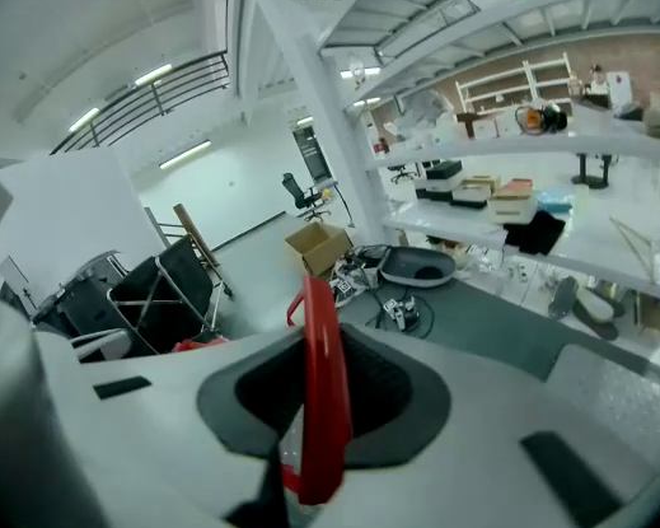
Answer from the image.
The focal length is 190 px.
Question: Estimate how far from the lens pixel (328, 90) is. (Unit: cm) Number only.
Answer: 91.9

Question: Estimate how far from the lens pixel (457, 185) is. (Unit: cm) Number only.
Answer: 105.9

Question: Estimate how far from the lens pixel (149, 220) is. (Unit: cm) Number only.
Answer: 156.0

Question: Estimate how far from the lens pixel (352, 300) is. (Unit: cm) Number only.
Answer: 125.0

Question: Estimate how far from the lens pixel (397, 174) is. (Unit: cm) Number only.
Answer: 446.3

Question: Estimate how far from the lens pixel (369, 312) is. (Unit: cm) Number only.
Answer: 112.0

